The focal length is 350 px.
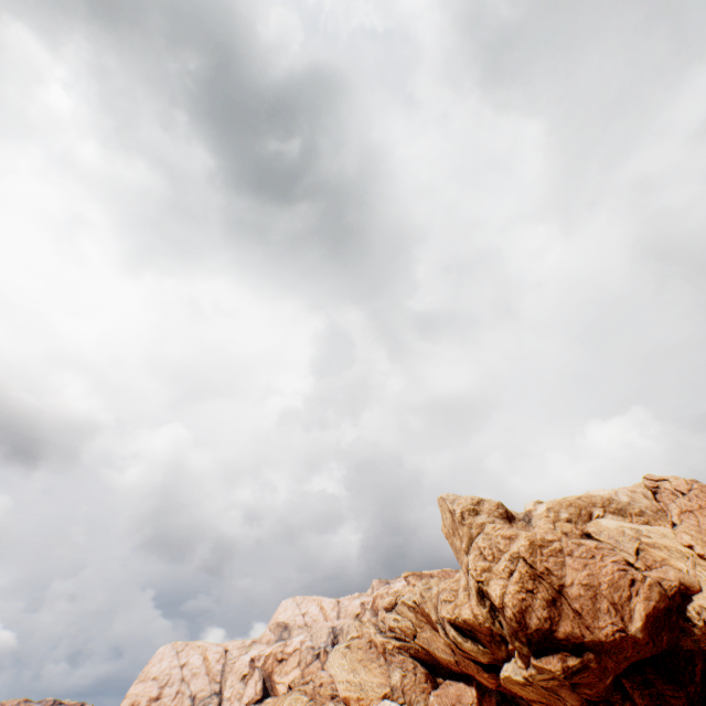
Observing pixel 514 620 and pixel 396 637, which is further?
pixel 396 637

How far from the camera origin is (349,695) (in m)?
79.1

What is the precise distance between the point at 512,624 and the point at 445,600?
26523 mm

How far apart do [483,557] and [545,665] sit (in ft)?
41.8

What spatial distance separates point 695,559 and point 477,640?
122ft

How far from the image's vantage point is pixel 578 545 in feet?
158

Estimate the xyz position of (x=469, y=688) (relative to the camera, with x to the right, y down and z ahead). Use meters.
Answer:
(22.81, 65.84, 69.19)

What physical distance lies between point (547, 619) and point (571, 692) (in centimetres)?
1355

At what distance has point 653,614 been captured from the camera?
4069 cm

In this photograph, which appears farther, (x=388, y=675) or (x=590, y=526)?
(x=388, y=675)

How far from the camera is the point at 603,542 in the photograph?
49.9 m

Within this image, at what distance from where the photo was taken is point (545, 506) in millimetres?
61000

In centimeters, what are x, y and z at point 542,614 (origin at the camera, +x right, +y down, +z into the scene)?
(2363, 3273, 4409)

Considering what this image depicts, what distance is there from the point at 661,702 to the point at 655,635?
9115 mm

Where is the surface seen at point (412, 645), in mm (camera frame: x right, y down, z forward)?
(12884, 63938, 77062)

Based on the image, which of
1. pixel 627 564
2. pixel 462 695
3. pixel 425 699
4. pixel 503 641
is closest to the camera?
pixel 627 564

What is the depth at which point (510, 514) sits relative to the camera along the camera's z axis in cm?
6162

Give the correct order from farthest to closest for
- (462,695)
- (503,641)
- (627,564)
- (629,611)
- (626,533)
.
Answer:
(462,695)
(503,641)
(626,533)
(627,564)
(629,611)

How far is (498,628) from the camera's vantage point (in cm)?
4934

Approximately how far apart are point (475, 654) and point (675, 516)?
40710 millimetres

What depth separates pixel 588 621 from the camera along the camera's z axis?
4216cm

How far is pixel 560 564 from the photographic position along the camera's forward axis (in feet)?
152

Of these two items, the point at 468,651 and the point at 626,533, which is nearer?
the point at 626,533
